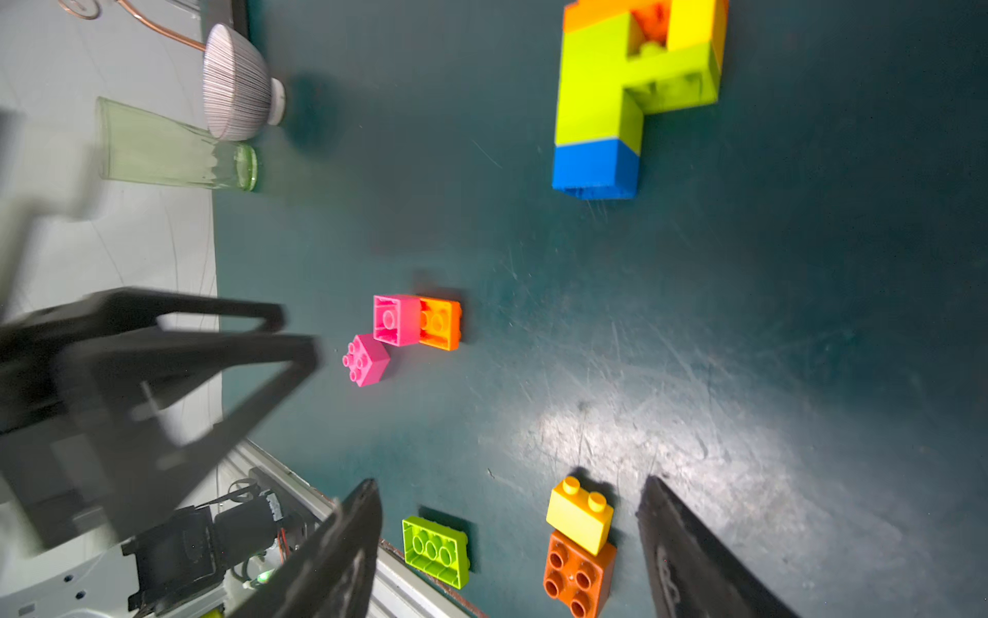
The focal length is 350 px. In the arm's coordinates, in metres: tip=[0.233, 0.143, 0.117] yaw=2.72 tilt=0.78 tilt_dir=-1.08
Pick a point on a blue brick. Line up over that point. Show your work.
Blue brick: at (595, 172)
Going straight down, the gripper lands at: (636, 402)
Gap right in the image ≈ -0.009 m
Gap up in the image ≈ 0.106 m
Image right, in the arm's axes = (cos(yaw), sin(yaw)) = (cos(2.72), sin(2.72)) = (-0.912, 0.409)
Image up, in the arm's axes = (-sin(yaw), cos(yaw)) = (-0.409, -0.912)
Move = gap right × image right + gap up × image up = -0.009 × (-0.912, 0.409) + 0.106 × (-0.409, -0.912) = (-0.035, -0.100) m
Target = tip + move = (0.233, 0.143) + (-0.035, -0.100) = (0.198, 0.043) m
Length of the move = √((-0.035)² + (-0.100)²) = 0.106 m
Already lined up (within 0.02 m)? 0.106 ≥ 0.02, so no
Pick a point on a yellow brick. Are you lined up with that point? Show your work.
Yellow brick: at (581, 513)
Going straight down, the gripper lands at: (636, 402)
Gap right in the image ≈ -0.024 m
Gap up in the image ≈ -0.059 m
Image right, in the arm's axes = (cos(yaw), sin(yaw)) = (cos(2.72), sin(2.72)) = (-0.912, 0.409)
Image up, in the arm's axes = (-sin(yaw), cos(yaw)) = (-0.409, -0.912)
Move = gap right × image right + gap up × image up = -0.024 × (-0.912, 0.409) + (-0.059) × (-0.409, -0.912) = (0.046, 0.044) m
Target = tip + move = (0.233, 0.143) + (0.046, 0.044) = (0.279, 0.187) m
Length of the move = √(0.046² + 0.044²) = 0.064 m
Lined up (within 0.02 m)? 0.064 ≥ 0.02, so no
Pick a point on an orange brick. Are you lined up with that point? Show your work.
Orange brick: at (578, 573)
Going straight down, the gripper lands at: (636, 402)
Gap right in the image ≈ -0.023 m
Gap up in the image ≈ -0.086 m
Image right, in the arm's axes = (cos(yaw), sin(yaw)) = (cos(2.72), sin(2.72)) = (-0.912, 0.409)
Image up, in the arm's axes = (-sin(yaw), cos(yaw)) = (-0.409, -0.912)
Move = gap right × image right + gap up × image up = -0.023 × (-0.912, 0.409) + (-0.086) × (-0.409, -0.912) = (0.056, 0.069) m
Target = tip + move = (0.233, 0.143) + (0.056, 0.069) = (0.289, 0.212) m
Length of the move = √(0.056² + 0.069²) = 0.089 m
Lined up (within 0.02 m)? 0.089 ≥ 0.02, so no
